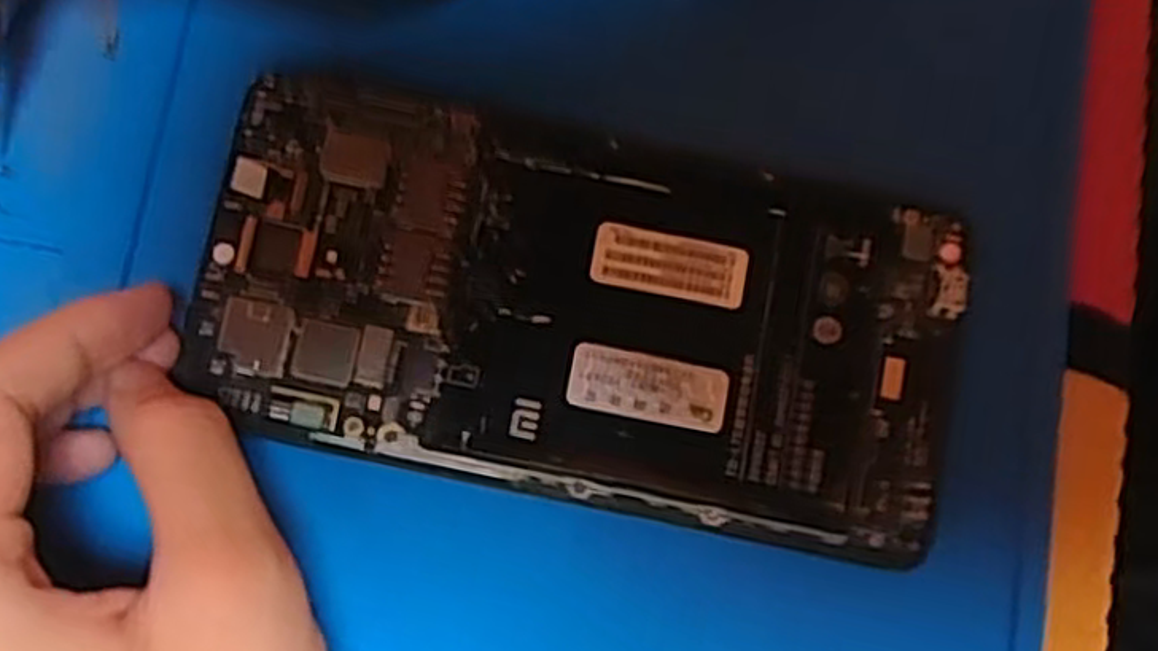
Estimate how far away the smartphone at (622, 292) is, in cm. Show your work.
Edges: (208, 236), (950, 398)
Real size across the view ≈ 14.9 cm
Size in pixels = √((950 - 208)² + (398 - 236)²) = 759 px
Focal length ≈ 1100 px
Distance from the camera = focal length × real size / size in pixels = 1100 × 14.9 / 759 = 21.6 cm
